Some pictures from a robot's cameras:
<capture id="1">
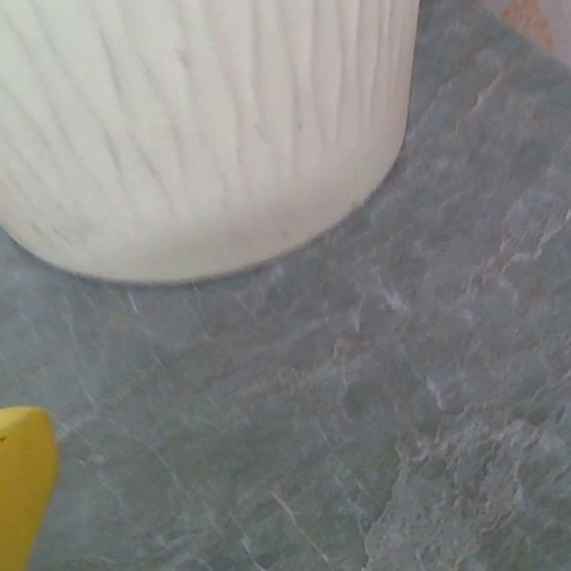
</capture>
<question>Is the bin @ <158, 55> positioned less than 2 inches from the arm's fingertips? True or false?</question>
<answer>False.</answer>
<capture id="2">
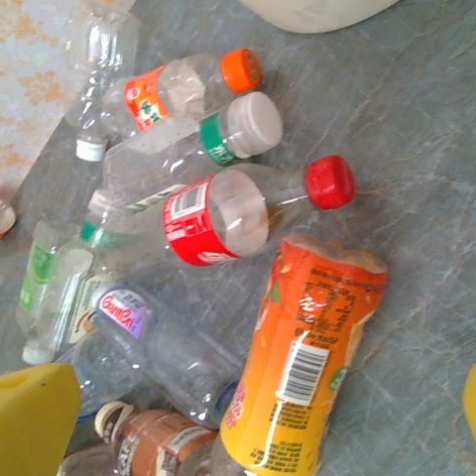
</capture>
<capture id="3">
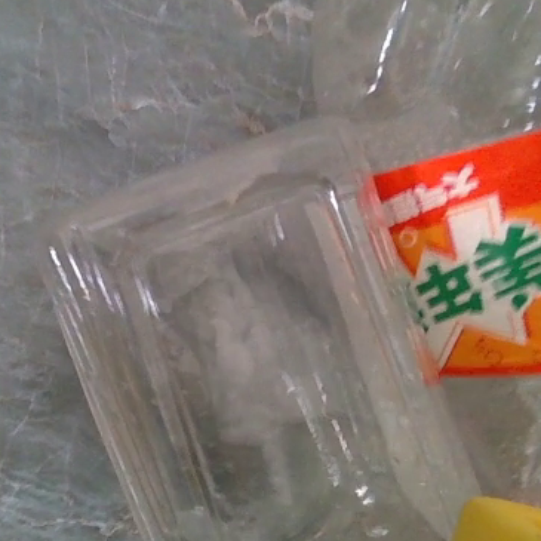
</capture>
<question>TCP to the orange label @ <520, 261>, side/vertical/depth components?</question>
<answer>Right by 2.2 inches, then up by 1.4 inches, then forward by 0.9 inches.</answer>
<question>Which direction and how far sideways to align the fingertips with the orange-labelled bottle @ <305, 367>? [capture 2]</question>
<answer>Right by 0.7 inches.</answer>
